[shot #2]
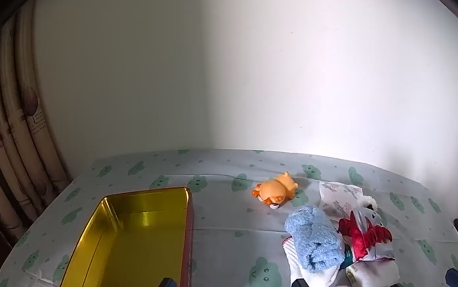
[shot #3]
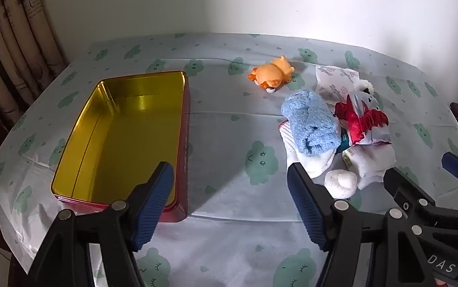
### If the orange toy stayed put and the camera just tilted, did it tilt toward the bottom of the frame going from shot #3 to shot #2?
no

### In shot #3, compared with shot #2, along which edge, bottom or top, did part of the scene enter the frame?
bottom

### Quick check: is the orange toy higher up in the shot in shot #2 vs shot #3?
no

